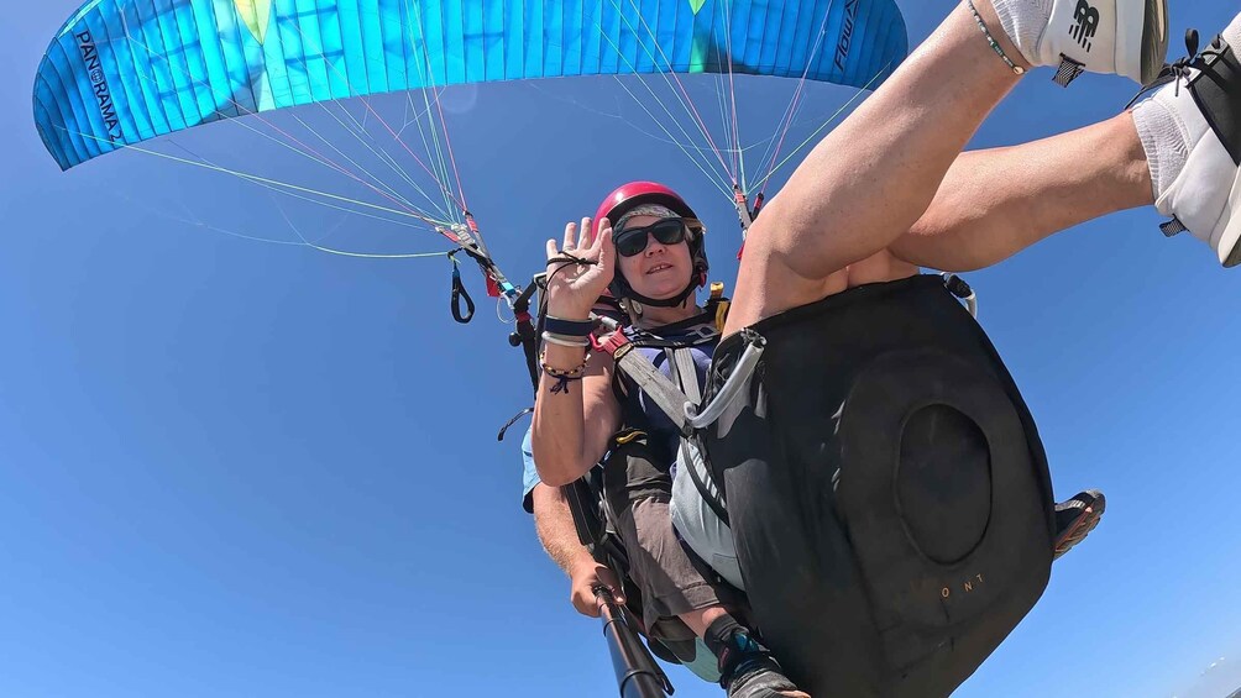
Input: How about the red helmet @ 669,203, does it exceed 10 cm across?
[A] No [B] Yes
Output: B
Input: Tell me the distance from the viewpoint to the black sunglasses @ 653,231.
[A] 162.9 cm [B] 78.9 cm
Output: A
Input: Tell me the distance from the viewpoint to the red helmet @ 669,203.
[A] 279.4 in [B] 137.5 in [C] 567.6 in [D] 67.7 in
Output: D
